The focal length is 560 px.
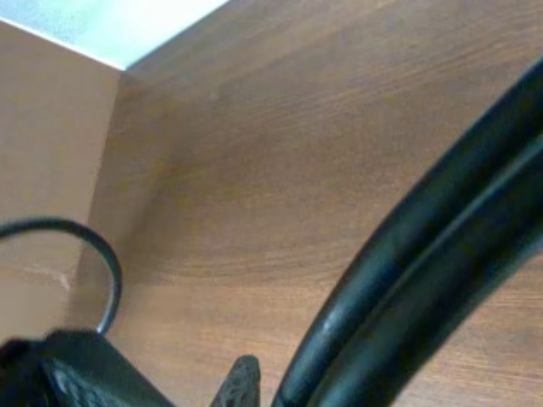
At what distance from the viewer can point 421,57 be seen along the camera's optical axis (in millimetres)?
494

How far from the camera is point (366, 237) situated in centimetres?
49.2

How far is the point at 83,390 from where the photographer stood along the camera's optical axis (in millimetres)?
174

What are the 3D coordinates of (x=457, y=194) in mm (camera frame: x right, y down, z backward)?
(20, -1, -59)

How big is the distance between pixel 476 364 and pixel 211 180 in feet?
1.411

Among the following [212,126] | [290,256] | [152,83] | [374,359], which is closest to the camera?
[374,359]

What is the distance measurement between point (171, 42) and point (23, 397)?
849 mm

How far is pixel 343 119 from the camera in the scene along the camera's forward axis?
555 mm

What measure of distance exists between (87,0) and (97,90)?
0.209 metres

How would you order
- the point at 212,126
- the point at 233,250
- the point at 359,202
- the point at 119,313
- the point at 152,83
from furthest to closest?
the point at 152,83 → the point at 119,313 → the point at 212,126 → the point at 233,250 → the point at 359,202

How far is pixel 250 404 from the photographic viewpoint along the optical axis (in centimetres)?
7.9

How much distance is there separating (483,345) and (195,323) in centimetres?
37.2

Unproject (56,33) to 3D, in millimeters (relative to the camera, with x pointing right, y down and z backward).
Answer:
(-382, -302, -992)

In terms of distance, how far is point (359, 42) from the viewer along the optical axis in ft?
1.860

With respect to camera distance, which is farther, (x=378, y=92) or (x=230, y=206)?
(x=230, y=206)

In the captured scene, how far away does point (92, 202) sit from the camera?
3.373 ft

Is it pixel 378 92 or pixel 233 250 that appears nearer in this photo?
pixel 378 92

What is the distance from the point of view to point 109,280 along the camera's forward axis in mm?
877

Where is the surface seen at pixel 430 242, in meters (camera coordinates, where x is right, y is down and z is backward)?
(0.017, 0.004, -0.061)

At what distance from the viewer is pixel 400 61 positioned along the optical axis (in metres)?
0.513

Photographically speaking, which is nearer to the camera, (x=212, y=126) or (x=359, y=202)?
(x=359, y=202)

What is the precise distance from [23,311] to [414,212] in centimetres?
98.7

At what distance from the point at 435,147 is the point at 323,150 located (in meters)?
0.137
